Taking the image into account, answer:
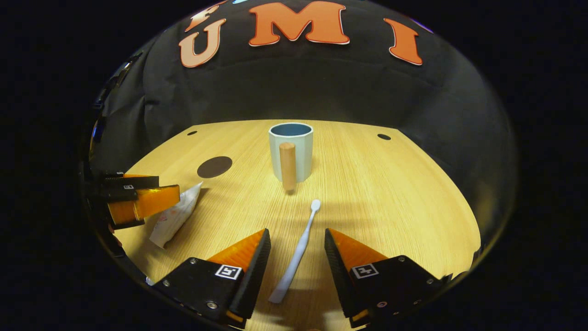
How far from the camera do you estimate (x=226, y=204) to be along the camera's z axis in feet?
0.677

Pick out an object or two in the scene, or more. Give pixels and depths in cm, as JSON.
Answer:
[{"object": "white toothbrush", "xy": [297, 251], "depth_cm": 14.2}, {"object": "wooden handle", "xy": [287, 165], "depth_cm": 18.4}]

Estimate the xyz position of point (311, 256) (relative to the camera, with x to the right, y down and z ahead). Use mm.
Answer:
(18, 112, 141)

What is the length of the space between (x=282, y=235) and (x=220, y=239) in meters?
0.083

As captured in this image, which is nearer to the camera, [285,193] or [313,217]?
[313,217]

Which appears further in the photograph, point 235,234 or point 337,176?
point 337,176

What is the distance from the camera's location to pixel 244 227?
174 mm

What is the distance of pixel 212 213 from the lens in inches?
7.50

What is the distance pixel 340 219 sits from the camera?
18.3 cm

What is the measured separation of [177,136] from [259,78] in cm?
48.7

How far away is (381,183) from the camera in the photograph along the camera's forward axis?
0.239 metres

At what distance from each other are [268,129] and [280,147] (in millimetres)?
345

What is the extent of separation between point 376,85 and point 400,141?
247 millimetres

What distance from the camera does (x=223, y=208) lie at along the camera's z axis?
0.201 meters

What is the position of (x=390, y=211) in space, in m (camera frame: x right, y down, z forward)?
(0.146, 0.072, 0.185)

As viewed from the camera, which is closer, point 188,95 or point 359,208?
point 359,208

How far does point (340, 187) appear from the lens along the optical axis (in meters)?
0.236

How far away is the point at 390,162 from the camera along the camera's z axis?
295 mm
